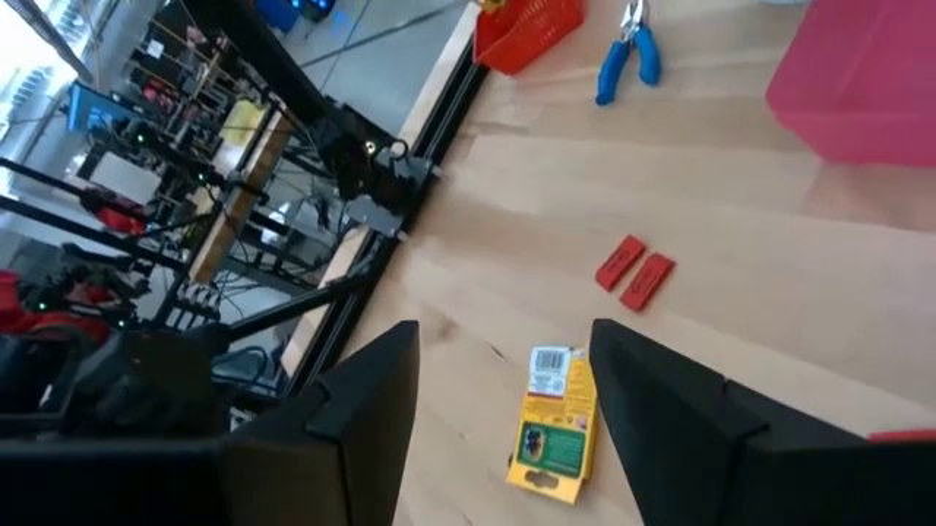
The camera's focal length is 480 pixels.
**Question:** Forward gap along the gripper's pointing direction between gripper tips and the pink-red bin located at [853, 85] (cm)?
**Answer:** 25.1 centimeters

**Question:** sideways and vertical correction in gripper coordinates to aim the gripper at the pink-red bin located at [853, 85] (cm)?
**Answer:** right: 25.5 centimeters; up: 5.4 centimeters

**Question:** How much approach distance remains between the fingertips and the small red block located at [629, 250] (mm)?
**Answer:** 282 millimeters

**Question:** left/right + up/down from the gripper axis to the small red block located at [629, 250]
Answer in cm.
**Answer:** right: 12.6 centimeters; down: 7.8 centimeters

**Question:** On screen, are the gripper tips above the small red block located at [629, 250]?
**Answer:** no

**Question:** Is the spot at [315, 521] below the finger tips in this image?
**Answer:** yes

